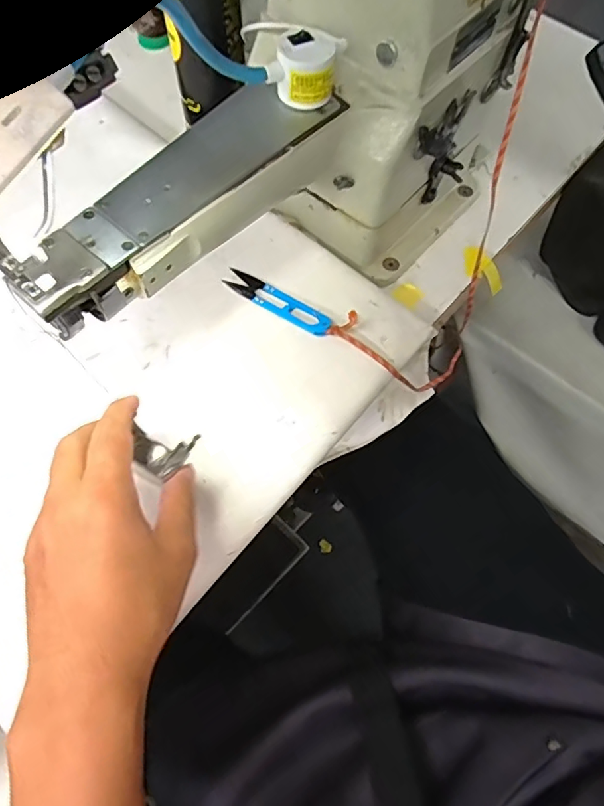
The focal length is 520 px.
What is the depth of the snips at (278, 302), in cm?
43.1
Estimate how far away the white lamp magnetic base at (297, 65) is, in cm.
32.8
